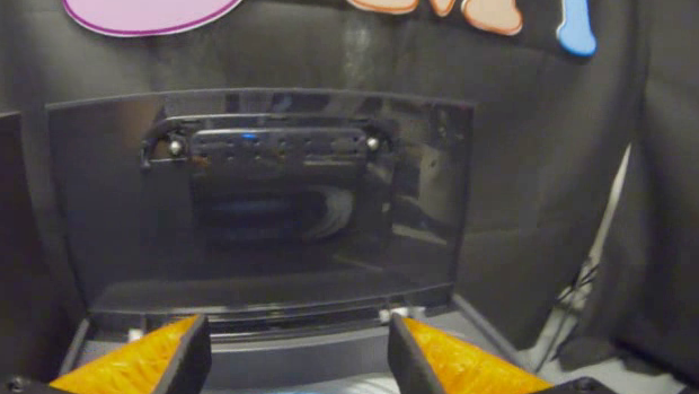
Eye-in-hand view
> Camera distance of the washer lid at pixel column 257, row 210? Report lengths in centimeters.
Roughly 27.3 cm.
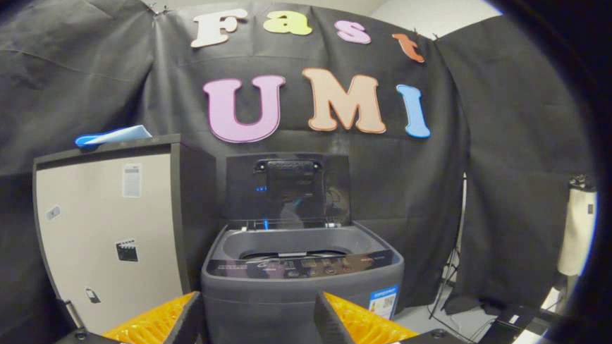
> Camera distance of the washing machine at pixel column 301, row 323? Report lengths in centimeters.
Roughly 28.9 cm.
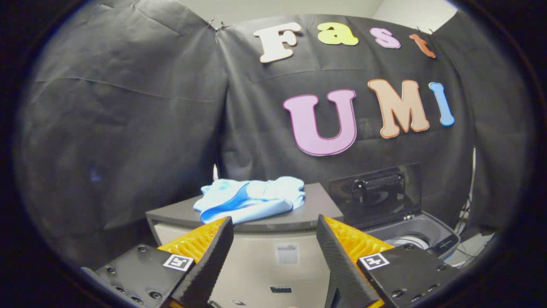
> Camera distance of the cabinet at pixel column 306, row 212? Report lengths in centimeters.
Roughly 23.9 cm.
